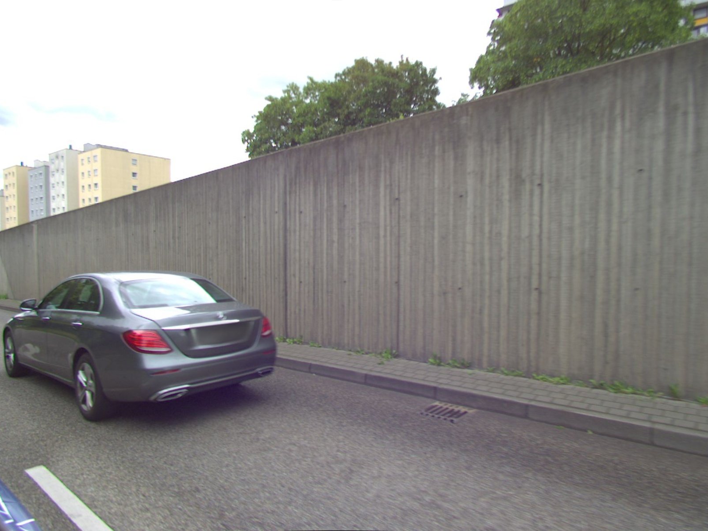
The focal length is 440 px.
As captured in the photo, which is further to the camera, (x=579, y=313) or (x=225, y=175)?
(x=225, y=175)

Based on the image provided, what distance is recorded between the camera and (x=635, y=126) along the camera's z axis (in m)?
4.42

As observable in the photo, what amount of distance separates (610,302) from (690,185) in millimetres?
1272

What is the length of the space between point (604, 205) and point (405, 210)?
93.9 inches

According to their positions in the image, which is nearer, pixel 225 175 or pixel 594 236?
pixel 594 236

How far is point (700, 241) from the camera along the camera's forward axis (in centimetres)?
418

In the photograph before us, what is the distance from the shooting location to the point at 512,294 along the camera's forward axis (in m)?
5.22

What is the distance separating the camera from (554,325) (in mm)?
4949

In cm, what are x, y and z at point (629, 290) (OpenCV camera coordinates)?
(275, 24, 449)

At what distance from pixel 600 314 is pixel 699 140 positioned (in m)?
1.79

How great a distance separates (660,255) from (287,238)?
17.1ft

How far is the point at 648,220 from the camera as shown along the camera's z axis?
4415mm

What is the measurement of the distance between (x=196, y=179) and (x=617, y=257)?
7.95 meters

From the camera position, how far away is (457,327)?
564 centimetres

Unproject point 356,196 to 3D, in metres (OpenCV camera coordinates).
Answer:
(0.04, -1.00, 6.59)

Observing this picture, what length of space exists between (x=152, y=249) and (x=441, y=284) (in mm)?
7952

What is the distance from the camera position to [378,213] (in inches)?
251

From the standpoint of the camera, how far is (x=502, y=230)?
17.2 ft

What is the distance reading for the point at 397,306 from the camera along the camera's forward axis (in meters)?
6.23

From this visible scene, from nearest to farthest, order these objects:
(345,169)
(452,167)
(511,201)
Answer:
(511,201) → (452,167) → (345,169)

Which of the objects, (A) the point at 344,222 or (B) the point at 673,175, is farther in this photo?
(A) the point at 344,222

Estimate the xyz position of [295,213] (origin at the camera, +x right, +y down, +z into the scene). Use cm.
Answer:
(-99, -86, 741)

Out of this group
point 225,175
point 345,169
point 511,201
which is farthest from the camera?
point 225,175
